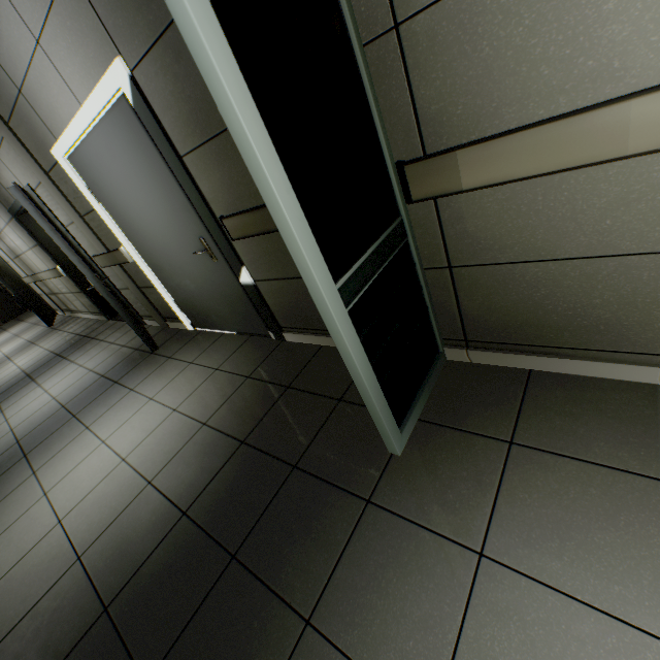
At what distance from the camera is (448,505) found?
4.58 ft

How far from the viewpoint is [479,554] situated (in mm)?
1226

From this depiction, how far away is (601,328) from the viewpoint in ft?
4.76

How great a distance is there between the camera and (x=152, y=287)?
4043 millimetres

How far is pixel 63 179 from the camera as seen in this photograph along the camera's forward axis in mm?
3438

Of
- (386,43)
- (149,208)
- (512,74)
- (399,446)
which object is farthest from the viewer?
(149,208)

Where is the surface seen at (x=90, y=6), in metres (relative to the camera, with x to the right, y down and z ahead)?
(-1.32, -1.78, 1.82)

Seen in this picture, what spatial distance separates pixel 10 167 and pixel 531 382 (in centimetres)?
588

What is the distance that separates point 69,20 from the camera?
197 cm

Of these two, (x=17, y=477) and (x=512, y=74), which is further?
(x=17, y=477)

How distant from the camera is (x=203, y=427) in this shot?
2.49 metres

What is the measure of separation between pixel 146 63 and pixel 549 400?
9.19 ft

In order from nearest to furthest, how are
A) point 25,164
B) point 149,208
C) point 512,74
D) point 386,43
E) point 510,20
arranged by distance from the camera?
1. point 510,20
2. point 512,74
3. point 386,43
4. point 149,208
5. point 25,164

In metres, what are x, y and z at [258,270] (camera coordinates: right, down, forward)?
(-0.56, -0.47, 2.59)

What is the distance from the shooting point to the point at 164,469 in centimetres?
229

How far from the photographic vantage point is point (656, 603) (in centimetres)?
97

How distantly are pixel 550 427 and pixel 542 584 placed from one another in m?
0.63

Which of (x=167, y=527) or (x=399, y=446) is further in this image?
(x=167, y=527)

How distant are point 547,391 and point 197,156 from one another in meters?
2.45

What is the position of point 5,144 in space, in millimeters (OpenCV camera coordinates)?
(-3593, -2051, 3656)

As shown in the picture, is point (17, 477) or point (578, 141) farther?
point (17, 477)

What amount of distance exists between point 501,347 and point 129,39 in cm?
266

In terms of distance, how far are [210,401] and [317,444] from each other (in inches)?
47.8
